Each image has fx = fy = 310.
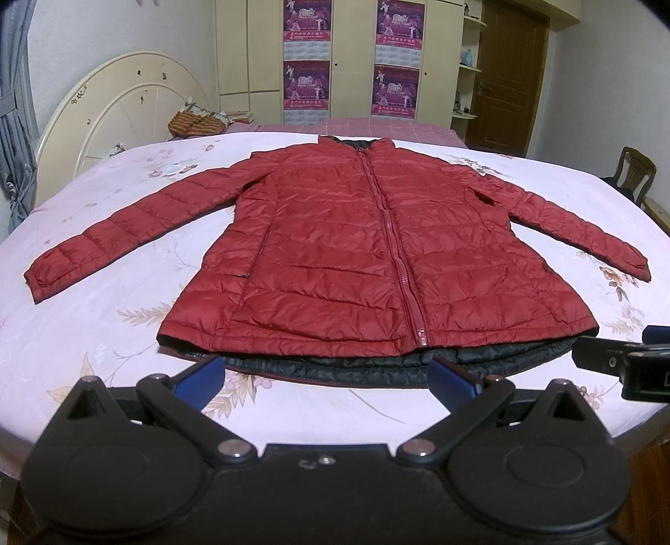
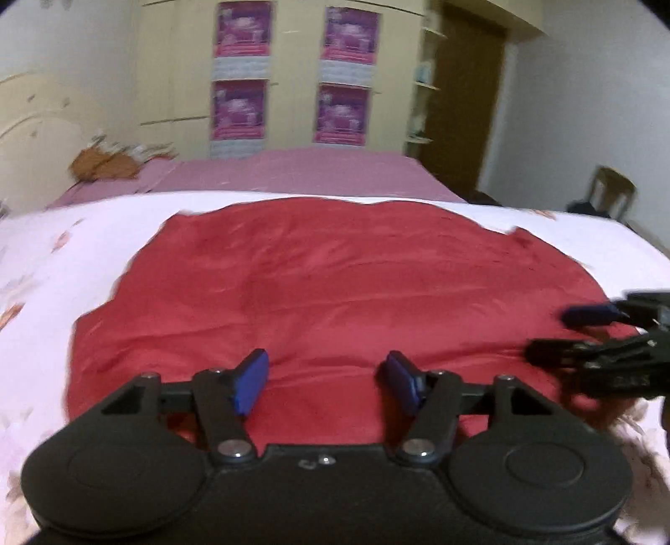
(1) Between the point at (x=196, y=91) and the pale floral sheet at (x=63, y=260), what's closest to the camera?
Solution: pale floral sheet at (x=63, y=260)
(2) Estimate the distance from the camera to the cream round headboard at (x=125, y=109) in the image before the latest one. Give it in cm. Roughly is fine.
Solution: 103
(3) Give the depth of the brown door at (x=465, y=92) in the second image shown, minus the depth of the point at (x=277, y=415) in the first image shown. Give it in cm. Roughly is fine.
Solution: 201
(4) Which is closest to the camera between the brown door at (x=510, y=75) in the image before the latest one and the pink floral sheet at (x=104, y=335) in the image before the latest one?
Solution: pink floral sheet
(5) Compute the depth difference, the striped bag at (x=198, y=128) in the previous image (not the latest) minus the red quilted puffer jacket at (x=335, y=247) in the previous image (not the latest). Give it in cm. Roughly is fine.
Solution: 120
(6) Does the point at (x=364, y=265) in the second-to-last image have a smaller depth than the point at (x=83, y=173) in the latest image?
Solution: Yes.
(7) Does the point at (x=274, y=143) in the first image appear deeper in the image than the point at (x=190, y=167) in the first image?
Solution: Yes.
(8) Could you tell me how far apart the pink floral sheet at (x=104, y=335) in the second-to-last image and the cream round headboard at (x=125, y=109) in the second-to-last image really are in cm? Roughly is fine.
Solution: 134
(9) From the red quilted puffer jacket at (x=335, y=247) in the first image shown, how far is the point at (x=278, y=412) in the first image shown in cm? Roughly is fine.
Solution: 19
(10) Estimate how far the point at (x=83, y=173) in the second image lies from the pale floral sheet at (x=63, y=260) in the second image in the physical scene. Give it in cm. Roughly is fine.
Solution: 121
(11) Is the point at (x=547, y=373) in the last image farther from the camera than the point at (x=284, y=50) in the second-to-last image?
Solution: No.
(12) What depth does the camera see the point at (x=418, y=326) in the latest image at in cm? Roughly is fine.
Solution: 16
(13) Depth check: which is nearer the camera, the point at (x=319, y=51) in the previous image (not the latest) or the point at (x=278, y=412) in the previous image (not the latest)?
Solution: point at (x=278, y=412) in the previous image (not the latest)
